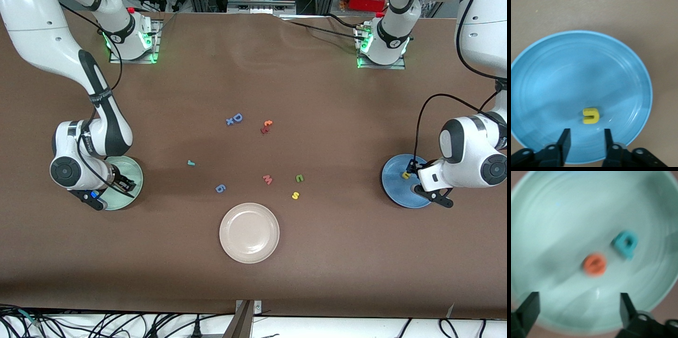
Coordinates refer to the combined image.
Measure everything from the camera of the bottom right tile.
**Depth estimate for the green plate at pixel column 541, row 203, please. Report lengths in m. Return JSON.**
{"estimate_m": 0.15}

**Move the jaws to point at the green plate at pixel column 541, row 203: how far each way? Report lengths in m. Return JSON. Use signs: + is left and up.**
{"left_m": 0.04, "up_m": 0.10}

